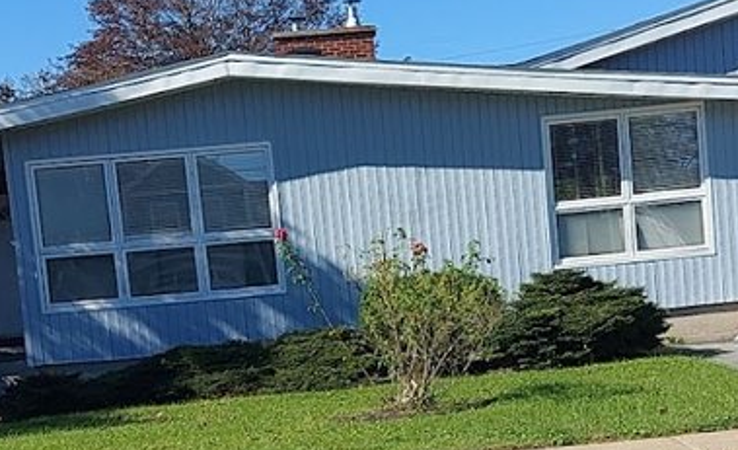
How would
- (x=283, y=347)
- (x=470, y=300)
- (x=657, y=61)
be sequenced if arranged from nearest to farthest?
1. (x=470, y=300)
2. (x=283, y=347)
3. (x=657, y=61)

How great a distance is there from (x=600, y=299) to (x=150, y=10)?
3431cm

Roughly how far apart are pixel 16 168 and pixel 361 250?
441 cm

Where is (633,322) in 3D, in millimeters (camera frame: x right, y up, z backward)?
(3120, -1149, -12965)

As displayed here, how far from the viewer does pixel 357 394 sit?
12210 millimetres

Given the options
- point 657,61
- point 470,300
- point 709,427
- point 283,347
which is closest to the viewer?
point 709,427

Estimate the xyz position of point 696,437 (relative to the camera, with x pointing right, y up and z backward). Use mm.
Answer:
(2472, -1607, -8281)

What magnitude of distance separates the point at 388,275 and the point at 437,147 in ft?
13.9

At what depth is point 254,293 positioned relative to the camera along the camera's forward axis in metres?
14.4

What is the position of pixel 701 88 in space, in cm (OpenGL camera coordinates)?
(420, 172, -1384)

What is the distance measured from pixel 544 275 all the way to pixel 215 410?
4.34 metres

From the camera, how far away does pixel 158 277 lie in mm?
14415

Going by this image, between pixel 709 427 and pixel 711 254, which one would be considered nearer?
pixel 709 427

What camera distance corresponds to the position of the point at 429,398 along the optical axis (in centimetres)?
1069

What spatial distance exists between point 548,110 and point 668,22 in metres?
3.67

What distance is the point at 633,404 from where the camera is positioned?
32.0 ft

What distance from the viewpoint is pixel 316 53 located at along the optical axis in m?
18.1

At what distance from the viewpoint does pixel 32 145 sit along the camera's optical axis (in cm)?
1431

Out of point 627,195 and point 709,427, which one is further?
point 627,195

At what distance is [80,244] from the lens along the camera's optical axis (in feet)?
47.0

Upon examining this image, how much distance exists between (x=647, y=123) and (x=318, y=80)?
14.1 ft

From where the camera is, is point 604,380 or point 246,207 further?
point 246,207

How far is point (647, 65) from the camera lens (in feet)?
56.8
